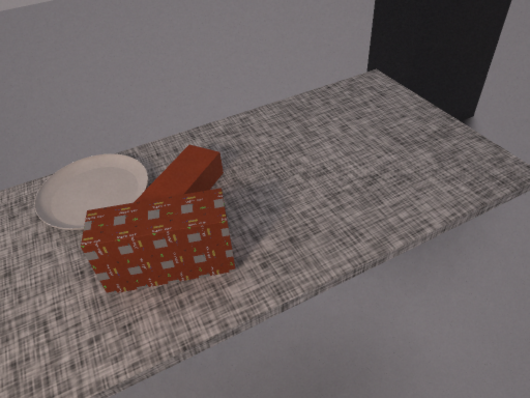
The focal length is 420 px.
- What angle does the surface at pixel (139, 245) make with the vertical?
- 0 deg.
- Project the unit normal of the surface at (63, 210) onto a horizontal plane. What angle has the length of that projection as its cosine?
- 90 deg.
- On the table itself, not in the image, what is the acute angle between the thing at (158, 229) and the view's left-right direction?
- 10 deg.
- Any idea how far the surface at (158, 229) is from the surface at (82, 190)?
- 39 cm.
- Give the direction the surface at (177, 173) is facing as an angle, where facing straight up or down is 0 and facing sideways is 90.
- 0 deg.
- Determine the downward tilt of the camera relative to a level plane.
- 44 deg.
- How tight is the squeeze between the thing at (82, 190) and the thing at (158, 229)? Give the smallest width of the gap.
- 8 cm.
